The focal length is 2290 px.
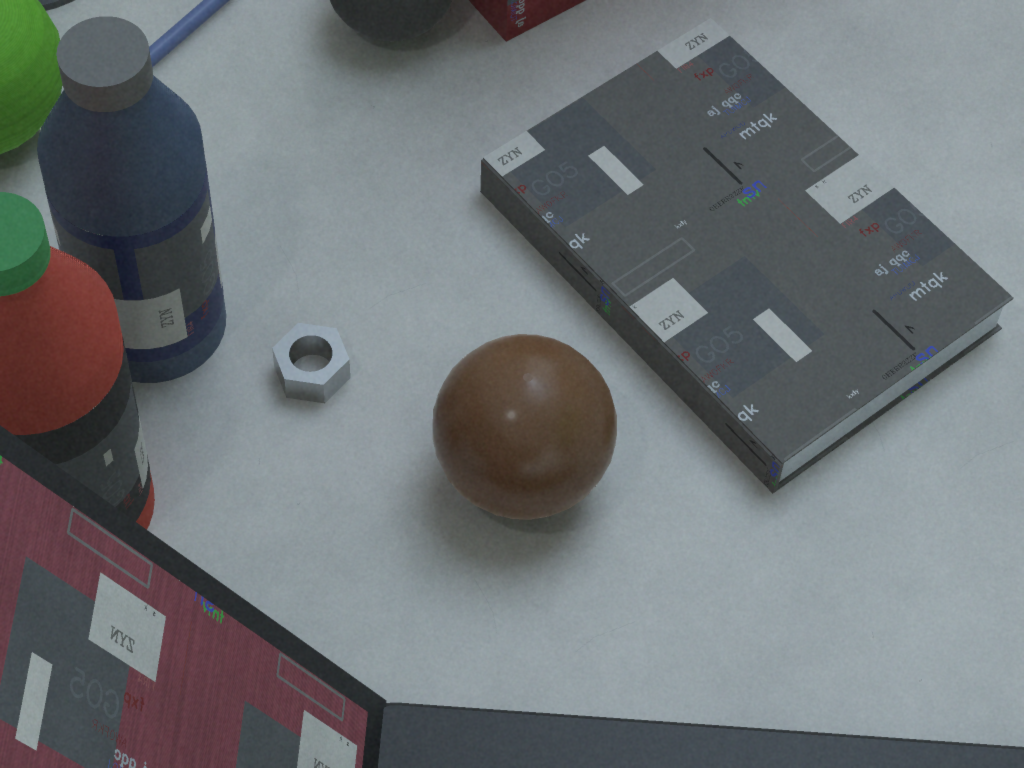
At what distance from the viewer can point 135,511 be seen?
814mm

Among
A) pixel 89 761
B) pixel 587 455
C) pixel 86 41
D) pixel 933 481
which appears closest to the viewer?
pixel 89 761

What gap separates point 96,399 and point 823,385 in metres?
0.273

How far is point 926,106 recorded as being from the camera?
950mm

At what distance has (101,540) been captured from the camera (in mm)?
673

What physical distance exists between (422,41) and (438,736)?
0.320 m

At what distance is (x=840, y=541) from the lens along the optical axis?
33.07 inches

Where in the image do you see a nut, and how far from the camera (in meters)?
[306,345], 0.870 meters

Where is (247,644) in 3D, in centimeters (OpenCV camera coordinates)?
(-8.4, 8.3, 72.5)

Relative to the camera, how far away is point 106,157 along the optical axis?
2.503 ft

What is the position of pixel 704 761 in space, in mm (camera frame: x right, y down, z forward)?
(66, 129, 779)

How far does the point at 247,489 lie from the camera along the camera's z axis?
0.844 m

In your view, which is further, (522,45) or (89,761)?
(522,45)

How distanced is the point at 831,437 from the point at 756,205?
101mm

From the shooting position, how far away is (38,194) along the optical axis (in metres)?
0.912

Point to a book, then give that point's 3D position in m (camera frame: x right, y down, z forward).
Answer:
(743,251), at (0.089, -0.051, 0.881)

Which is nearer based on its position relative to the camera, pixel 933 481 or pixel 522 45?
pixel 933 481

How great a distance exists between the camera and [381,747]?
2.554ft

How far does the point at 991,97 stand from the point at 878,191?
0.090 meters
